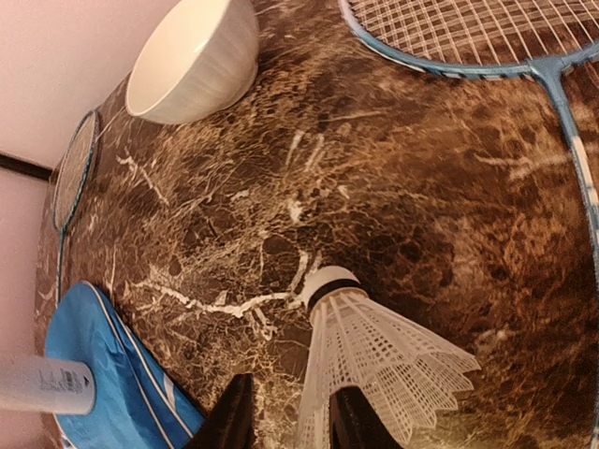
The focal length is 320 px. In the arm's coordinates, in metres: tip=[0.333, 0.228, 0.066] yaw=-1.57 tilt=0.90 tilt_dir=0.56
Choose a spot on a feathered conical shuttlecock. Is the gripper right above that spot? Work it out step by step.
Feathered conical shuttlecock: pixel (374, 365)
Going straight down, the gripper lands at: (337, 372)
Offset right in the image ≈ 0.013 m
Offset up in the image ≈ 0.002 m
Image right, in the arm's axes = (cos(yaw), sin(yaw)) = (cos(-1.57), sin(-1.57)) = (0.001, -1.000)
Image up, in the arm's axes = (-sin(yaw), cos(yaw)) = (1.000, 0.001)
Move = offset right × image right + offset up × image up = 0.013 × (0.001, -1.000) + 0.002 × (1.000, 0.001) = (0.002, -0.013) m
Target = tip + move = (0.333, 0.228) + (0.002, -0.013) = (0.335, 0.215) m
Distance to move = √(0.002² + (-0.013)²) = 0.013 m
Lined up (within 0.02 m)? 0.013 < 0.02, so yes
